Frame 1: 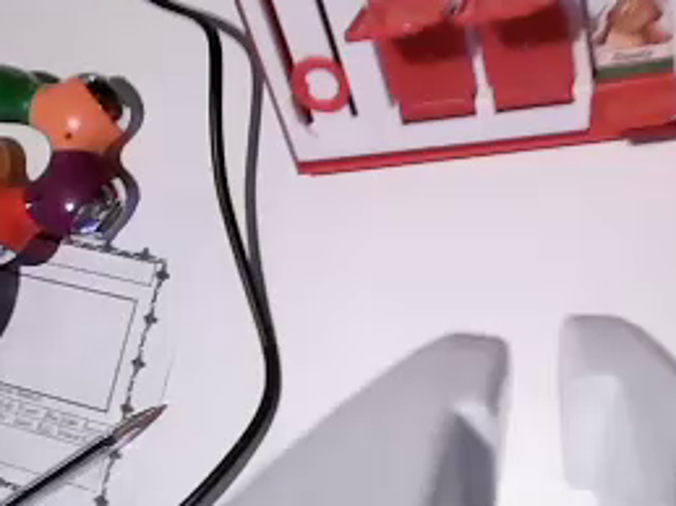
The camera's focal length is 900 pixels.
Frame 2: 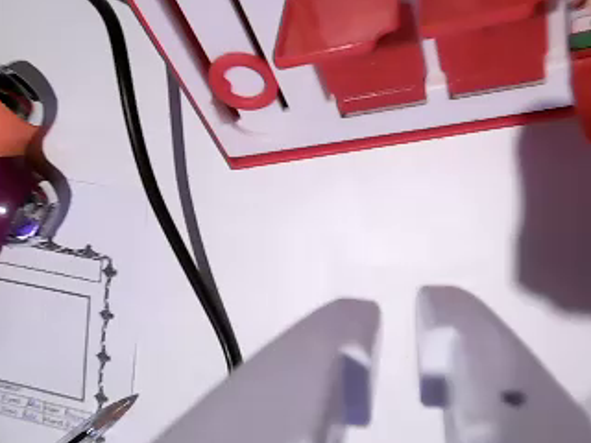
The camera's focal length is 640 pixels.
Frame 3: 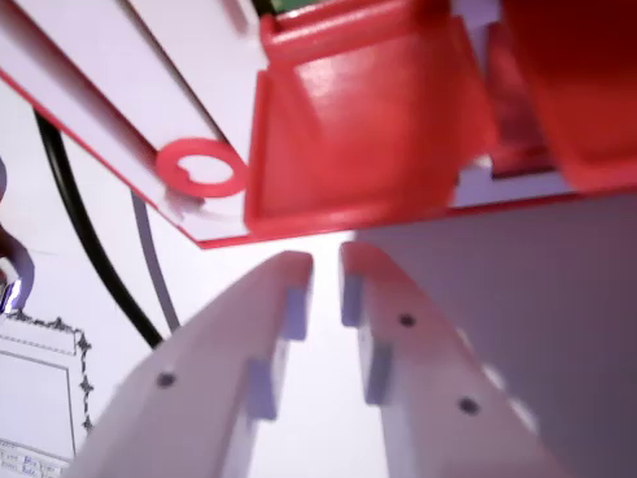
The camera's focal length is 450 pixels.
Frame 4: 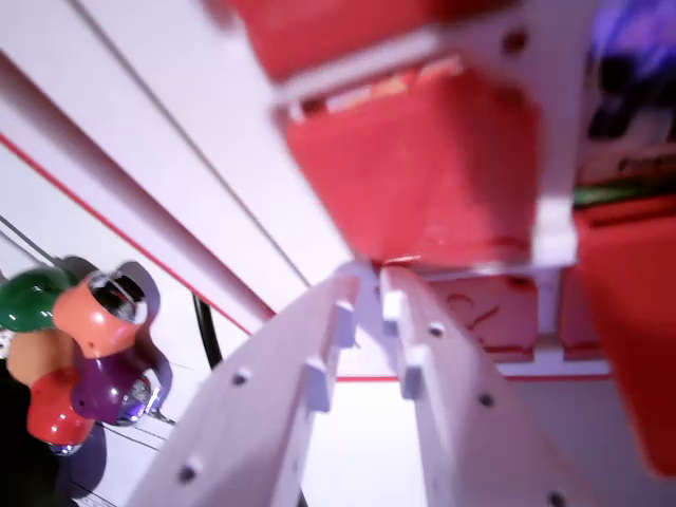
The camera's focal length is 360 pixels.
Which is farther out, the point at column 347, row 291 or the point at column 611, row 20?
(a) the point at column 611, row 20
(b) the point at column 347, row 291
b

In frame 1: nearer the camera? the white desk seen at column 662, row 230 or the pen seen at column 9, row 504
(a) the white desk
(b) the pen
a

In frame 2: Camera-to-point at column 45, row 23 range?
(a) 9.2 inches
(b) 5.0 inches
a

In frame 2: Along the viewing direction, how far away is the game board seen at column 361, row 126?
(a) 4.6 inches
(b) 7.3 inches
b

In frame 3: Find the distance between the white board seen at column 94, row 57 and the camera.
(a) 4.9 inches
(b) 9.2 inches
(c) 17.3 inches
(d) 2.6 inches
d

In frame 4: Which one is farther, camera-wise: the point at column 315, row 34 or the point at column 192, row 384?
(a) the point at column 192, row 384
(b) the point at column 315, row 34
a

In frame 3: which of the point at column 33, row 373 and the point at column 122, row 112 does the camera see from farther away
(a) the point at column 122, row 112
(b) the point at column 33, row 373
b

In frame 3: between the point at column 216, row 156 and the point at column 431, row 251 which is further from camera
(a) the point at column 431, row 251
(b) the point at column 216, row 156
a

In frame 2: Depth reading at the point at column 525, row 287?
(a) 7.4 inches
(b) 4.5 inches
a

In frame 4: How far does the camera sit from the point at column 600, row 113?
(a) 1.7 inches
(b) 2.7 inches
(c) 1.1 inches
a

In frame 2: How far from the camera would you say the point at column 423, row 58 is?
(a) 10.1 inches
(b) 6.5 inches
b

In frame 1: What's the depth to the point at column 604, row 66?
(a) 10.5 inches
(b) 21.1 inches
a

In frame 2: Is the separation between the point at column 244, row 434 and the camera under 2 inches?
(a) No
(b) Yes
a

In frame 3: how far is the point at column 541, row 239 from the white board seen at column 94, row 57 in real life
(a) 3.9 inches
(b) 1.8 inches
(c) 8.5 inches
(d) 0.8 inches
a

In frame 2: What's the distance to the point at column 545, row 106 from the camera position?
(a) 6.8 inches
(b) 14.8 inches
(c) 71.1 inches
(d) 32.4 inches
a

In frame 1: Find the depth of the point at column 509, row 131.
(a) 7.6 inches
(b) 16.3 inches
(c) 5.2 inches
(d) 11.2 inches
d

